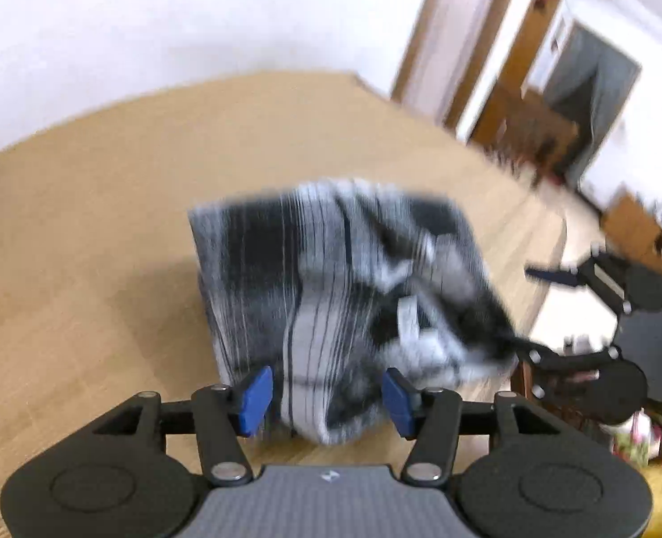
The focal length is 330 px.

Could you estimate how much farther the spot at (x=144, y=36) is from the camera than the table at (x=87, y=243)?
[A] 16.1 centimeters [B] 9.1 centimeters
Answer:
A
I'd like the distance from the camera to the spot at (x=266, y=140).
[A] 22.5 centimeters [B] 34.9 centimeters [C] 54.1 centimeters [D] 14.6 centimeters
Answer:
C
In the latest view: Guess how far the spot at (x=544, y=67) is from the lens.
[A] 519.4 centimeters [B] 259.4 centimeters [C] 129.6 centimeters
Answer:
B
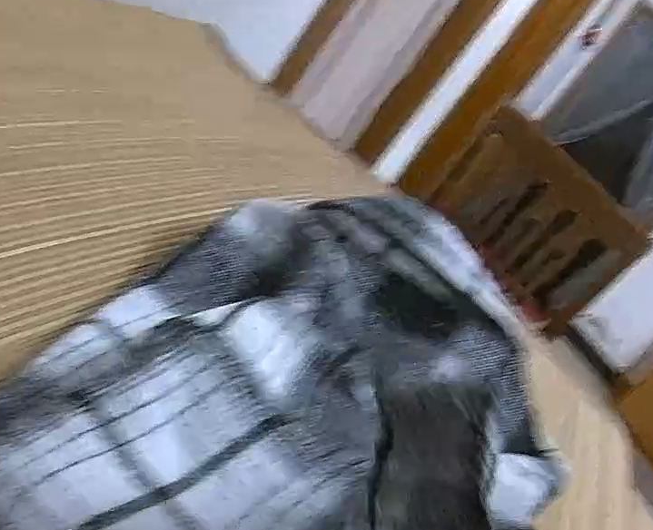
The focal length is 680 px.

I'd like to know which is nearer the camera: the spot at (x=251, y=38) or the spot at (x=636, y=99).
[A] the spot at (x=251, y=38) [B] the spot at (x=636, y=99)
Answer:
A
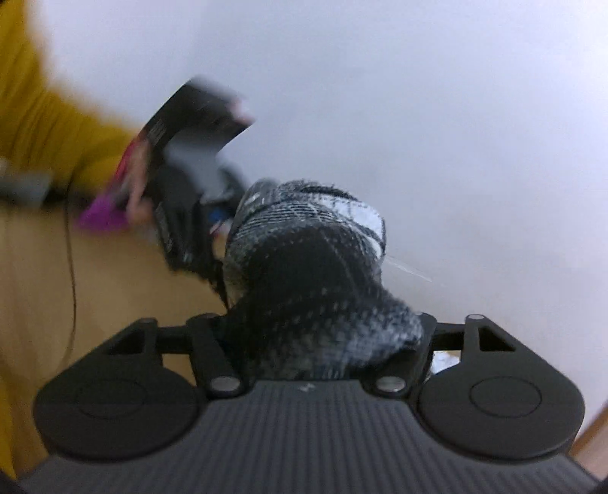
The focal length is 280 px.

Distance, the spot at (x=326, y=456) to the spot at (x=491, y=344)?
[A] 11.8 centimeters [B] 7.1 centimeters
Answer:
B
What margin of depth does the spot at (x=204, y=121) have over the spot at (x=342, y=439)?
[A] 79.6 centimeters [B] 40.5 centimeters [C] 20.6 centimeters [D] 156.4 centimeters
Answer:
C
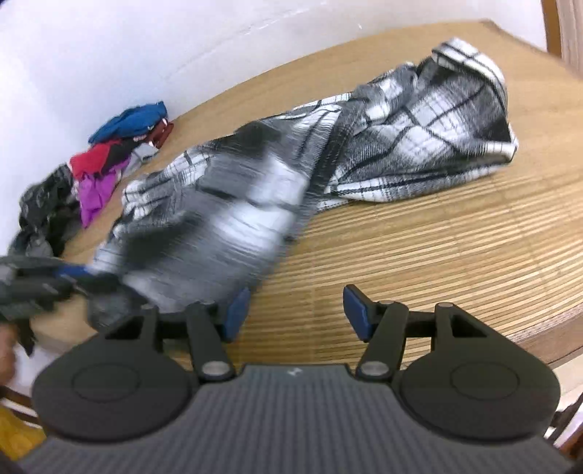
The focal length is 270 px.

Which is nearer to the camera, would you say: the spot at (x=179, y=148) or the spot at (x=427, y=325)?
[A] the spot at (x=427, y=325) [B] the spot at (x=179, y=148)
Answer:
A
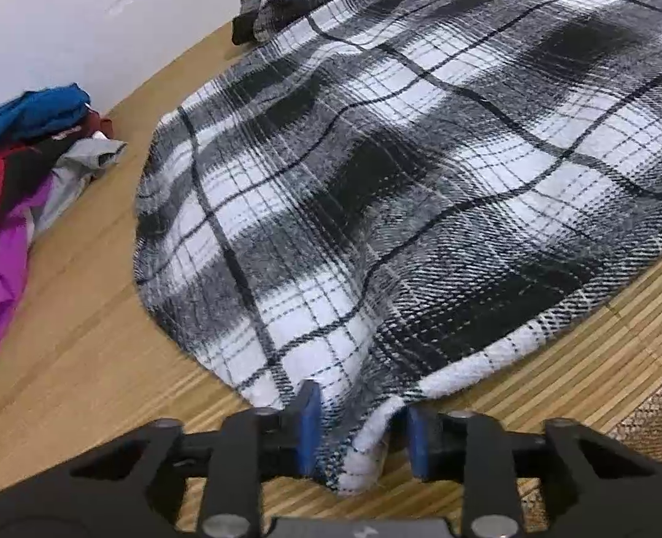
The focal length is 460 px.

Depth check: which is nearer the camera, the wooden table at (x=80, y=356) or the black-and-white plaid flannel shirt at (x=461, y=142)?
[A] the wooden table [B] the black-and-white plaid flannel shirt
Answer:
B
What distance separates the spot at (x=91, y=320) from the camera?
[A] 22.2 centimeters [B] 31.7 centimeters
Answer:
B
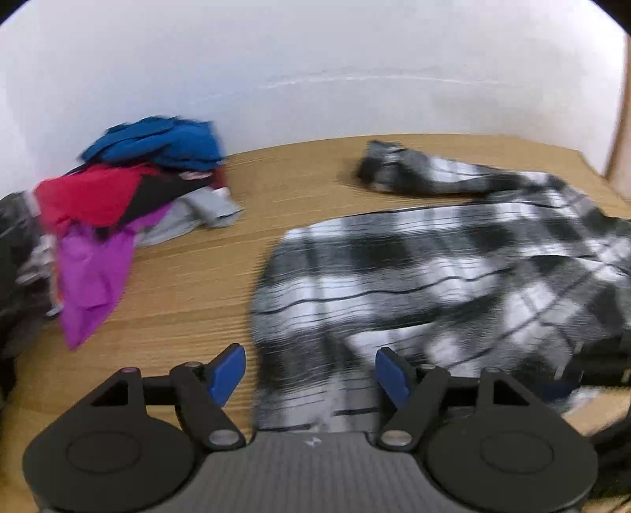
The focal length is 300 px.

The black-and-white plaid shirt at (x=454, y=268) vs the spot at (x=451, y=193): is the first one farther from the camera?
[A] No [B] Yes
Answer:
A
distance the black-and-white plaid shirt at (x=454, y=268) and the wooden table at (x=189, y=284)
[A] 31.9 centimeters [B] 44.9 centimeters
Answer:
A
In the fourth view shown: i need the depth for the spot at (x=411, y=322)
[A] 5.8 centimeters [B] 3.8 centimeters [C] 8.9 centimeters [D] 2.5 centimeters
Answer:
C
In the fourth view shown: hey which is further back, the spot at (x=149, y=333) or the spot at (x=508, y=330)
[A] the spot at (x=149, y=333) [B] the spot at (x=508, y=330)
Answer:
B
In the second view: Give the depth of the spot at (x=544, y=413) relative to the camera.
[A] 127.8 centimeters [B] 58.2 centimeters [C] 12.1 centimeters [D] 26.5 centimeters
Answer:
B
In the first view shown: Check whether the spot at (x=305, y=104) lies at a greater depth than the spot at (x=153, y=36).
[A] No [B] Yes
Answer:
B
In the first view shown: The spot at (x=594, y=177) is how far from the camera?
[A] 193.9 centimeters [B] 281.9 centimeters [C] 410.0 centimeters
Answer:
B
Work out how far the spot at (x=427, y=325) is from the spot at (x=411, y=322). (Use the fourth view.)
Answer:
0.6 centimeters
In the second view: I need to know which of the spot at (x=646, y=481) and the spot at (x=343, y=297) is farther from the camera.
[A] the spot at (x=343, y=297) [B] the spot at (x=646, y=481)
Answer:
B
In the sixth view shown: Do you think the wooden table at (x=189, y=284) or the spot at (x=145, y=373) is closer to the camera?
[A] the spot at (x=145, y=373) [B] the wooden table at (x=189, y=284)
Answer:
A
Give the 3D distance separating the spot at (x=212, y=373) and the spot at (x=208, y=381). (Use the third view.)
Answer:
0.4 centimeters
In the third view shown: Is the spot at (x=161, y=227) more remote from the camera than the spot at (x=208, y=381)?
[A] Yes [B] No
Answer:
A
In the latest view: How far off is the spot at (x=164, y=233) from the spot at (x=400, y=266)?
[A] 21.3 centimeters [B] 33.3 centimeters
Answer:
B
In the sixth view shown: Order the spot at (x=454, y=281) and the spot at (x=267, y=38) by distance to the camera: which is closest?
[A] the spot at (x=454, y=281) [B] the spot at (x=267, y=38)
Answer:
A
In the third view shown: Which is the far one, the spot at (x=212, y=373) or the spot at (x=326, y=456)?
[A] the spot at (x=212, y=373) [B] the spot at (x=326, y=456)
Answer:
A
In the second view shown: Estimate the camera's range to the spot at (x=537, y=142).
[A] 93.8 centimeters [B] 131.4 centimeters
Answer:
B
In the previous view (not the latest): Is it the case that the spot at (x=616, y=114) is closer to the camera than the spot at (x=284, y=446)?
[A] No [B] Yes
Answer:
A
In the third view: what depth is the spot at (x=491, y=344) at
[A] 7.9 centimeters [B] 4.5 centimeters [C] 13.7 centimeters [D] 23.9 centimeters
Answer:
A
